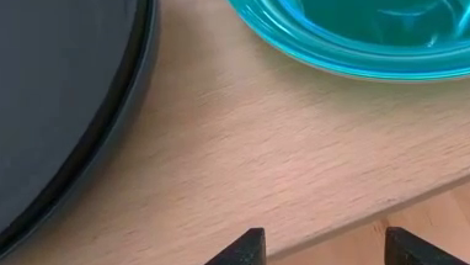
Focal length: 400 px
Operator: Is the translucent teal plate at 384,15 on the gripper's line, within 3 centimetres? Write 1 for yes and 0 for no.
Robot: 0
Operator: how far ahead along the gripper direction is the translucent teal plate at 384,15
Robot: 2.5 inches
